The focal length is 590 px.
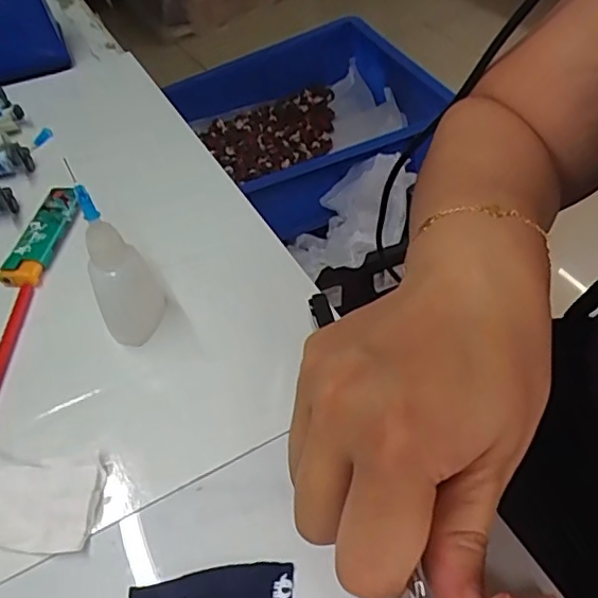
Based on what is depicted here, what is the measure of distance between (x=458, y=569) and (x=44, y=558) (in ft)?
0.558

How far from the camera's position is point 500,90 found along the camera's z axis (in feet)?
1.064

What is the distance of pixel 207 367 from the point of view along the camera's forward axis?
308mm

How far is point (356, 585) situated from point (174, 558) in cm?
11.0

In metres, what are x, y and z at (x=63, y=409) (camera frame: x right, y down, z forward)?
(-0.113, 0.053, 0.284)

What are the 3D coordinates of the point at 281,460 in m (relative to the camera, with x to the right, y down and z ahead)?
(-0.008, 0.071, 0.260)

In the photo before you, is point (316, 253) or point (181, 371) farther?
point (316, 253)

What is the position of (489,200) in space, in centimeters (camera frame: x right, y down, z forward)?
(8.9, -4.6, 27.5)

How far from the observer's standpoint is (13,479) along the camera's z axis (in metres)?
0.253

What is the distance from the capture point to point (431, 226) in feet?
0.782

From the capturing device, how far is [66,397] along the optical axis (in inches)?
11.37

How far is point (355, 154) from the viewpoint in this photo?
874 mm

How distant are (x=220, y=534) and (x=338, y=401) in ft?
0.359

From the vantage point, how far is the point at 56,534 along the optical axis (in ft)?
0.792

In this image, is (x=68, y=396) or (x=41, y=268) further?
(x=41, y=268)

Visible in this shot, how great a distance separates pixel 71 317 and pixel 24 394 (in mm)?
53

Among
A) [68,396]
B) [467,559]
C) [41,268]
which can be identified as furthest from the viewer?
[41,268]

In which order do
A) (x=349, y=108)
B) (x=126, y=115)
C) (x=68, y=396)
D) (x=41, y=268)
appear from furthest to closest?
(x=349, y=108) → (x=126, y=115) → (x=41, y=268) → (x=68, y=396)

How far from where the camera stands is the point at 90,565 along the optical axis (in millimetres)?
238

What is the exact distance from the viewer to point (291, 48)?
112.7 centimetres

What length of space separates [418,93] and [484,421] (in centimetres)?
105.6

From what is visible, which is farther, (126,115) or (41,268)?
(126,115)

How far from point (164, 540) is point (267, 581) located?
1.82 inches
